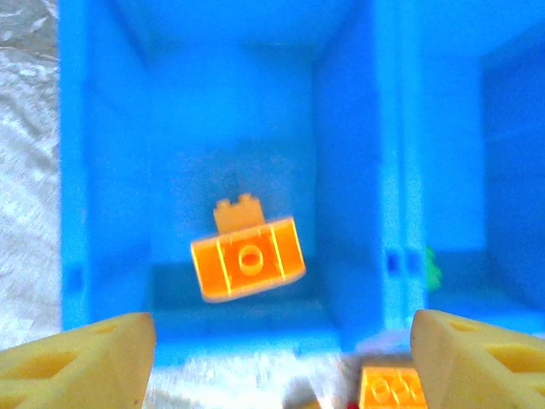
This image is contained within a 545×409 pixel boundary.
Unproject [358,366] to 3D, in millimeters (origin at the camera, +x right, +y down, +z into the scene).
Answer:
(68, 133, 273)

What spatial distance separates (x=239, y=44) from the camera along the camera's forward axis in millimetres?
259

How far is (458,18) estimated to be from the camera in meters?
0.23

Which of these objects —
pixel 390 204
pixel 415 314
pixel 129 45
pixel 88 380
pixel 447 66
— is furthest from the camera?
pixel 447 66

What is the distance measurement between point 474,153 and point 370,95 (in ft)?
0.57

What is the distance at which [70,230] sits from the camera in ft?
0.46

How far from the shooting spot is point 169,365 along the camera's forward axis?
19.8 centimetres

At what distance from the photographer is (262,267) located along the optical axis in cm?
18.7

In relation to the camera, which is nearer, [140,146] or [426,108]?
[140,146]

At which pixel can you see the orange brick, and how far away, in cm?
(249, 260), 18.6 cm

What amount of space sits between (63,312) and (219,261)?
7.6cm

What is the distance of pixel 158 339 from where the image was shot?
7.94 inches

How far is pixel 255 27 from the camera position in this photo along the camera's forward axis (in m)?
0.24

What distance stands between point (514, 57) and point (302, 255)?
227mm

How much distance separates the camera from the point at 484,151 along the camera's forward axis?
0.29 m

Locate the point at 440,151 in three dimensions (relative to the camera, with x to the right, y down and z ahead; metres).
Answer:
(0.140, -0.046, 0.284)

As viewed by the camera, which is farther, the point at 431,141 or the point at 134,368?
the point at 431,141

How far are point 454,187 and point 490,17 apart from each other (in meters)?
0.13
